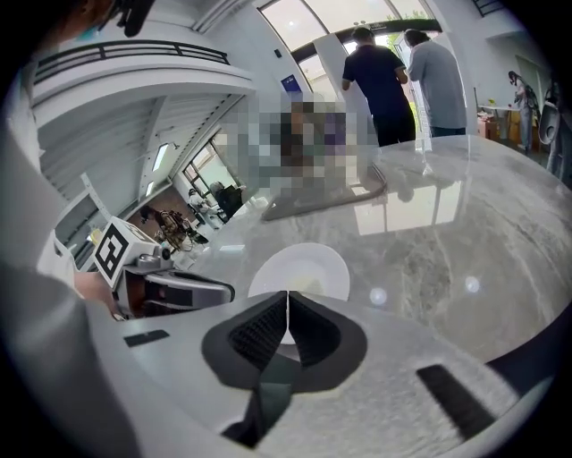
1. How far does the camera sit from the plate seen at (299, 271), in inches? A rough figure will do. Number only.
8
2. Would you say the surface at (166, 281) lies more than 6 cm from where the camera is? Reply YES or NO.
YES
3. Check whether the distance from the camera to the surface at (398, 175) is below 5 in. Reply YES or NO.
NO
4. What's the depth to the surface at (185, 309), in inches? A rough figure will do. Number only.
5
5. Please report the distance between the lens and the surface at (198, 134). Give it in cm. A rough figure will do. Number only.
325
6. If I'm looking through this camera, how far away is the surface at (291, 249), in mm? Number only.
243
